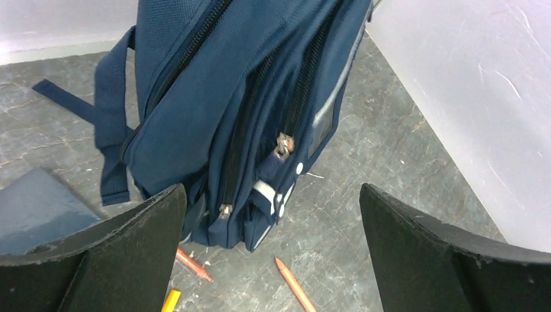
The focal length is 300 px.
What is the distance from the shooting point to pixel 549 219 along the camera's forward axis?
23.56 inches

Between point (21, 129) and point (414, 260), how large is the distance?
1.595 ft

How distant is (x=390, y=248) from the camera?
4.31 inches

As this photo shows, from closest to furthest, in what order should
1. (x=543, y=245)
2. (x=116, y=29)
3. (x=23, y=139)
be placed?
(x=23, y=139)
(x=116, y=29)
(x=543, y=245)

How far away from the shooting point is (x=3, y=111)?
15.37 inches

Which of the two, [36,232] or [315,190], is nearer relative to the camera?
[36,232]

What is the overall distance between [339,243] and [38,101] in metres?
0.493

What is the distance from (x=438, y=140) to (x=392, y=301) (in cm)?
68.0

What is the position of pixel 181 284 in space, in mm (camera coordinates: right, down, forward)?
(-123, 167, 386)

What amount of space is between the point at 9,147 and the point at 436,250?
48.6 centimetres

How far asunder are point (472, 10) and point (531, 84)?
0.184 m

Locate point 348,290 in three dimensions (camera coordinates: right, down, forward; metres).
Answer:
(0.115, 0.210, 0.465)

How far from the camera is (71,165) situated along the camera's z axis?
1.294 ft

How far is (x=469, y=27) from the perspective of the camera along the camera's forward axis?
60.7cm

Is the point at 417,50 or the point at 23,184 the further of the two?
the point at 417,50

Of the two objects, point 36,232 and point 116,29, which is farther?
point 116,29

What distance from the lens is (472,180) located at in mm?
671

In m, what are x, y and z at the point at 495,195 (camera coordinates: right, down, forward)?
(0.493, 0.087, 0.658)

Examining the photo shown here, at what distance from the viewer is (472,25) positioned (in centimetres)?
60.1

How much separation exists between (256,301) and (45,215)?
11.27 inches

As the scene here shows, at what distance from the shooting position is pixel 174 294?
374mm

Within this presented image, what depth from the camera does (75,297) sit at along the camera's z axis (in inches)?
2.64

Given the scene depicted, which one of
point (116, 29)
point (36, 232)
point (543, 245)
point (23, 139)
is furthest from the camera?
point (543, 245)
